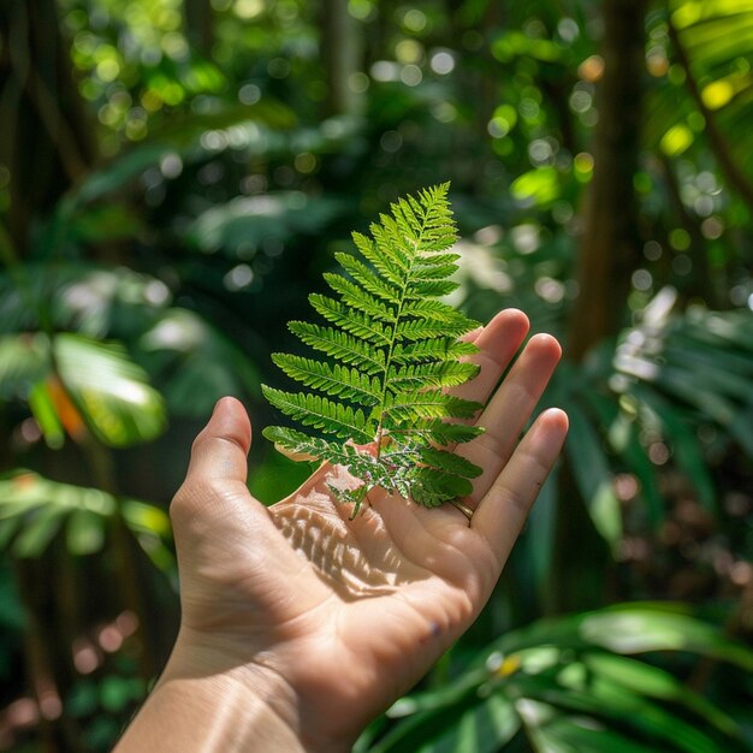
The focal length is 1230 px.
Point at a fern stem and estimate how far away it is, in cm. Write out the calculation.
Location: (391, 342)
Edge pixels: (377, 460), (425, 212)
Apparent size = √((425 - 377)² + (460 - 212)²) = 253 px
Physical size ≈ 9.5 cm
Depth = focal length × physical size / apparent size = 1230 × 9.5 / 253 = 46.2 cm
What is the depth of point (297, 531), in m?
0.50
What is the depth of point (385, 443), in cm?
47.6
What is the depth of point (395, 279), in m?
0.44
